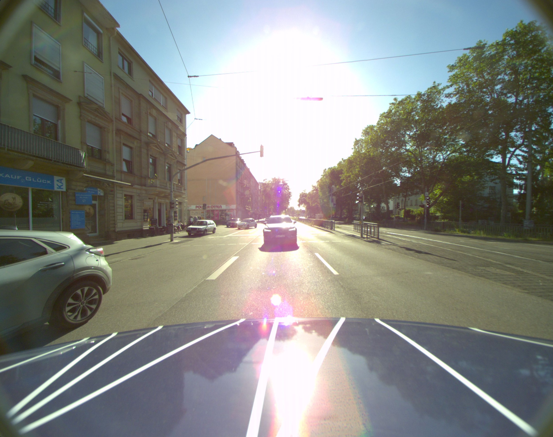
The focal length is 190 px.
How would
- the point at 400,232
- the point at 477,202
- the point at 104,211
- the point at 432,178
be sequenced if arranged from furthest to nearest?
1. the point at 477,202
2. the point at 432,178
3. the point at 400,232
4. the point at 104,211

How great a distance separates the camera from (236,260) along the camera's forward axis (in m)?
7.74

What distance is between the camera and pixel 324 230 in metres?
20.3

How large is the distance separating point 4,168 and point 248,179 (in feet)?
199

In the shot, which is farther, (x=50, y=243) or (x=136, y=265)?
(x=136, y=265)

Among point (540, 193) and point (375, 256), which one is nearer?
point (375, 256)

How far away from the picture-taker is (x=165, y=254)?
32.2 feet

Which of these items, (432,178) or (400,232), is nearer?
(400,232)

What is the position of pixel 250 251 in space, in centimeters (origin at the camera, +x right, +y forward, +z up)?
(-135, 970, -155)

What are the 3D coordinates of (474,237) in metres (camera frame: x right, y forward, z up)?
(13.88, 13.68, -1.16)

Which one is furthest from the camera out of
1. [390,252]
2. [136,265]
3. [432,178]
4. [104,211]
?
[432,178]

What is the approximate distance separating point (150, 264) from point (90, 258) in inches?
191

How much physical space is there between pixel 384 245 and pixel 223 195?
1756 inches

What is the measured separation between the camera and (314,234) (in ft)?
56.4

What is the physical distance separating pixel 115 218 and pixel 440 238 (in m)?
22.3

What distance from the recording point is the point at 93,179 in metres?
11.6

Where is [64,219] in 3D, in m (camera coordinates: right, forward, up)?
(-11.20, 10.19, 0.06)

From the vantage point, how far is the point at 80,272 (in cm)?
301

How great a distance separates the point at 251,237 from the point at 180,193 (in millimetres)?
9126

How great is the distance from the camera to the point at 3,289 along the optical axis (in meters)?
2.21

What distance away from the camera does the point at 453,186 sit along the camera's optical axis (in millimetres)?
30590

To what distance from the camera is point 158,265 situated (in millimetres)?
7433

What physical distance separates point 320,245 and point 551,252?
31.3ft
